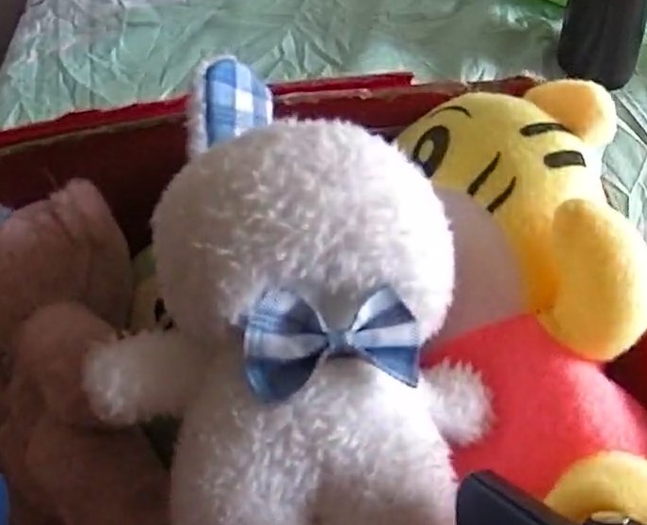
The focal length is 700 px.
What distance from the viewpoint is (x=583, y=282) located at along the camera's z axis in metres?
0.181

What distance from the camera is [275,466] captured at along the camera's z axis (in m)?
0.148

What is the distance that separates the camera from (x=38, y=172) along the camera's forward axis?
250 millimetres

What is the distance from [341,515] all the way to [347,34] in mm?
393

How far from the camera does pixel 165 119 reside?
0.801 ft

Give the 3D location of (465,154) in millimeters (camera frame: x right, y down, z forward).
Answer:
(43, -32, 207)

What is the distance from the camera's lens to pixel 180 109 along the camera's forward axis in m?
0.245

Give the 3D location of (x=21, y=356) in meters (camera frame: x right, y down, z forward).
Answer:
(-0.089, 0.027, 0.193)

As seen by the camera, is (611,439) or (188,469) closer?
(188,469)

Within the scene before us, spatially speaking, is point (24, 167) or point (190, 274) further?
point (24, 167)

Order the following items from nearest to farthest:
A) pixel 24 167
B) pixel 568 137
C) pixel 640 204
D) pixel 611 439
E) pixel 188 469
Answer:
1. pixel 188 469
2. pixel 611 439
3. pixel 568 137
4. pixel 24 167
5. pixel 640 204

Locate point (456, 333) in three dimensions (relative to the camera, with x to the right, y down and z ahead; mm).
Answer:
(39, 20, 201)

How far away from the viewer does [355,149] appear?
162mm

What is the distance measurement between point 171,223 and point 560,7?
0.442 meters

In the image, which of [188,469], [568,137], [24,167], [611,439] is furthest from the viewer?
[24,167]

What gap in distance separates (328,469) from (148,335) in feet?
0.181

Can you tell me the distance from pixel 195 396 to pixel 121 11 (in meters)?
0.423

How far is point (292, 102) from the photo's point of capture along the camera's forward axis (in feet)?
0.813

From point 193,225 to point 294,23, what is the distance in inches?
14.57

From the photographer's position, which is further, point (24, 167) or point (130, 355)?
point (24, 167)

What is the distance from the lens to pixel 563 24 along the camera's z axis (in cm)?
44.3

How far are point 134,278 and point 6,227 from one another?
0.152 feet

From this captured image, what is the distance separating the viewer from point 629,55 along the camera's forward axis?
43.1cm
